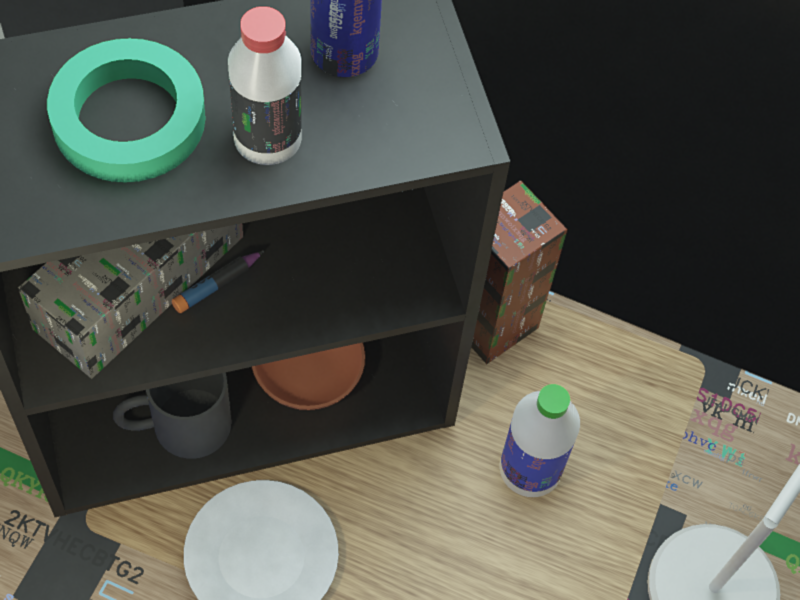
depth reading for the plate @ [261, 545] - 1.48 meters
the bottle @ [539, 441] depth (from camera) - 1.41 meters
viewer distance to the mug @ [184, 403] - 1.53 meters
farther target (the spot at [738, 585], the spot at [340, 198]) - the spot at [738, 585]
the spot at [277, 511] z-depth - 1.49 meters
far object the spot at [684, 479] vs the spot at [283, 54] - the spot at [684, 479]
the spot at [413, 187] distance from viewpoint - 1.12 meters
the spot at [256, 351] depth estimate - 1.30 meters
